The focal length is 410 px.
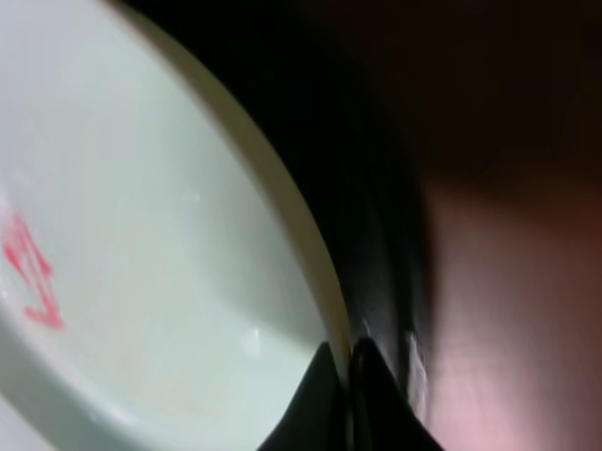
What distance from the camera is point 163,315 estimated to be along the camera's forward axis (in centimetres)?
11.1

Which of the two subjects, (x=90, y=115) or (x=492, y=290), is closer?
(x=90, y=115)

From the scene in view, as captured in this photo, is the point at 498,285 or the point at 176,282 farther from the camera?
the point at 498,285

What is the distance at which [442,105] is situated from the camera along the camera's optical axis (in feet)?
0.440

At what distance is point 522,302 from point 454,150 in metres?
0.058

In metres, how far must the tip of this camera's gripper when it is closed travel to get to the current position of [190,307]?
0.040

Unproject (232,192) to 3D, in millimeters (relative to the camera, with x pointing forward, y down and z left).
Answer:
(95, -8, 15)

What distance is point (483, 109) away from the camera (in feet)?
0.425

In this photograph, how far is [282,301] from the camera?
0.096m

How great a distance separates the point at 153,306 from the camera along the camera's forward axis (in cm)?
11.1

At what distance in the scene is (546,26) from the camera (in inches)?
4.67

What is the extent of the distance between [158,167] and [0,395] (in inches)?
4.01

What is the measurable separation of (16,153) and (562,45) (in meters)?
0.162

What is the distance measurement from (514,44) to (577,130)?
34 millimetres

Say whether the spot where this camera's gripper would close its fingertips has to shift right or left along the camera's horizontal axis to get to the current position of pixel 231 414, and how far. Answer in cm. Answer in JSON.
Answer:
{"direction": "left", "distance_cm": 2.7}

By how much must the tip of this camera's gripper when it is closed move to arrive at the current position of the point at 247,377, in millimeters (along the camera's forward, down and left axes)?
(11, 5, 22)

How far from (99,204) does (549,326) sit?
146mm

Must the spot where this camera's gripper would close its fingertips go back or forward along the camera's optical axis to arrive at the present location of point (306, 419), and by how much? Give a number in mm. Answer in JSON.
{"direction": "back", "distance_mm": 33}

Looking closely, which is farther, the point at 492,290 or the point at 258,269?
the point at 492,290

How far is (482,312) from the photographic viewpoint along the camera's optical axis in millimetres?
142

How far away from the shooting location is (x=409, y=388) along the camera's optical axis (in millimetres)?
159

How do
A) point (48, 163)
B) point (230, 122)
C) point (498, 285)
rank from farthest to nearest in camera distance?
1. point (498, 285)
2. point (48, 163)
3. point (230, 122)

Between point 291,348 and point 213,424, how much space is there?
3.6cm

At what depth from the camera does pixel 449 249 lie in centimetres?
14.2

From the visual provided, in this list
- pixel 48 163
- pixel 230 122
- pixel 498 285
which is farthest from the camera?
pixel 498 285

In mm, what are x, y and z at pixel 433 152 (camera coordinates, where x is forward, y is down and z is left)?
(138, -26, -46)

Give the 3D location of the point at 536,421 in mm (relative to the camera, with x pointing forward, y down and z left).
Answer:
(141, 72, -86)
